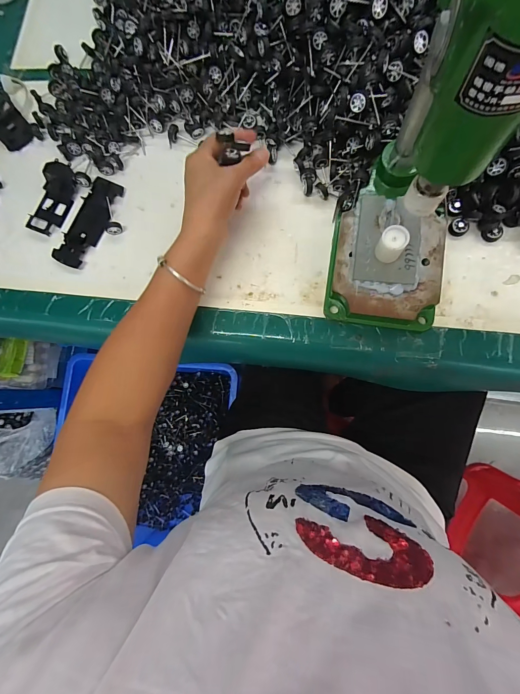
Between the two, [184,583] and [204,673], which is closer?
[204,673]

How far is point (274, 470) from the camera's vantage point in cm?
38.0

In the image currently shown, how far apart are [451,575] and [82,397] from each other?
0.325 m

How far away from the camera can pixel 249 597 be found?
0.609 feet

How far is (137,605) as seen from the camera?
0.173 meters

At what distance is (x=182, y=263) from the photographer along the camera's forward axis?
320 millimetres

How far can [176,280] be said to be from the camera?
0.320 metres

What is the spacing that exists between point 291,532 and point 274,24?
0.508m

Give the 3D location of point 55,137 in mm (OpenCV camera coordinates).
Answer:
(-284, -291, 444)

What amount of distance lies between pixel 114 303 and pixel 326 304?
10.49 inches

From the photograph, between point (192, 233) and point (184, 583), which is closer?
point (184, 583)

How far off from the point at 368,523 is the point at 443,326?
8.82 inches

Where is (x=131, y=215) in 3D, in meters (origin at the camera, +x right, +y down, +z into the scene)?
(-0.169, -0.173, 0.421)

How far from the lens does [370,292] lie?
1.098 ft

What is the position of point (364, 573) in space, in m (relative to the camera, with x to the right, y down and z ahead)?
(0.068, 0.148, 0.210)

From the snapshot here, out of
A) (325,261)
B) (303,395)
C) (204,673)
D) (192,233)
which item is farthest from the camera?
(303,395)

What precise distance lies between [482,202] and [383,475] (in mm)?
342

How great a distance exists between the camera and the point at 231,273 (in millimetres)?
392

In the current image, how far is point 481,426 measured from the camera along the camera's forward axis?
104.3 centimetres

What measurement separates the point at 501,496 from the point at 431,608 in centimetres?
91.1

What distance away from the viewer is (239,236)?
0.398 metres

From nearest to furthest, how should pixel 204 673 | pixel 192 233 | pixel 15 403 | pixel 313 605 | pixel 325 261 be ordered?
pixel 204 673 → pixel 313 605 → pixel 192 233 → pixel 325 261 → pixel 15 403

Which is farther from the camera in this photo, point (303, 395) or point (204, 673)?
point (303, 395)
